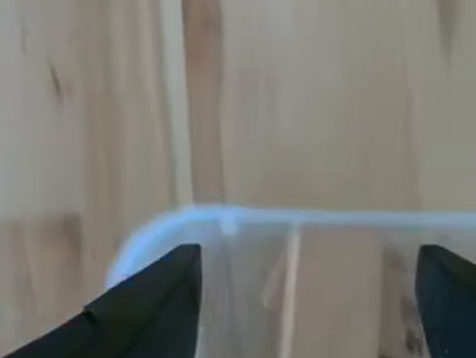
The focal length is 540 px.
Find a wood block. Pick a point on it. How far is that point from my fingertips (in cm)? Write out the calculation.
Where the fingertips would meet: at (318, 273), depth ≈ 11.0 cm
Wood block: at (333, 289), depth ≈ 16.3 cm
Forward = object depth - fingertip depth = 16.3 - 11.0 = 5.3 cm
Right of the fingertips ≈ 1.0 cm
Down from the fingertips ≈ 1.4 cm
Straight-line distance = √(forward² + right² + down²) = √(5.3² + 1.0² + 1.4²) = 5.6 cm
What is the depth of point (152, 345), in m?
0.07
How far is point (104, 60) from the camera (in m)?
0.21
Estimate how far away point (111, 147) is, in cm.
21.0
